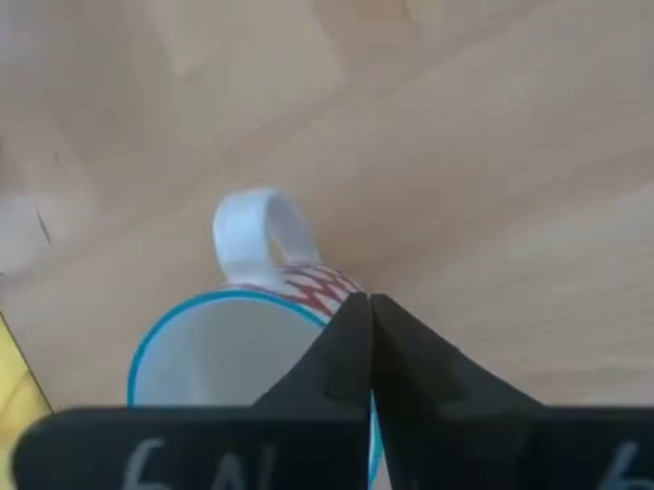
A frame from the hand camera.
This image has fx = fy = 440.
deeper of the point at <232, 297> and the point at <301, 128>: the point at <301, 128>
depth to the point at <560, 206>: 8.3 inches
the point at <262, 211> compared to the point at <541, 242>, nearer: the point at <262, 211>
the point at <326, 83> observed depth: 10.4 inches
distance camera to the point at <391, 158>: 8.7 inches
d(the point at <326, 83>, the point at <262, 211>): 6.0 inches
